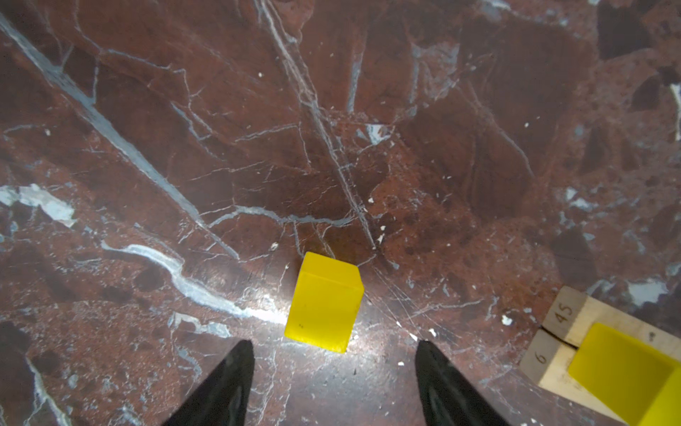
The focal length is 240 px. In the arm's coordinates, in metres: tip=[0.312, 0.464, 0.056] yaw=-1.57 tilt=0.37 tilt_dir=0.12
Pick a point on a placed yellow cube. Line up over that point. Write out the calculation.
Placed yellow cube: at (330, 289)
Going straight down, the gripper lands at: (330, 331)
Offset right in the picture ~ 0.000 m
Offset up in the picture ~ 0.019 m
Picture right, in the arm's axes = (cos(yaw), sin(yaw)) = (cos(-1.57), sin(-1.57)) = (0.001, -1.000)
Picture up, in the arm's axes = (-sin(yaw), cos(yaw)) = (1.000, 0.001)
Move = offset right * picture right + offset up * picture up = 0.000 * (0.001, -1.000) + 0.019 * (1.000, 0.001) = (0.019, 0.000) m
Goal = tip + move = (0.312, 0.464) + (0.019, 0.000) = (0.331, 0.464) m
Length of the move = sqrt(0.019**2 + 0.000**2) = 0.019 m
Lined up to begin with (within 0.02 m)? 0.019 < 0.02, so yes
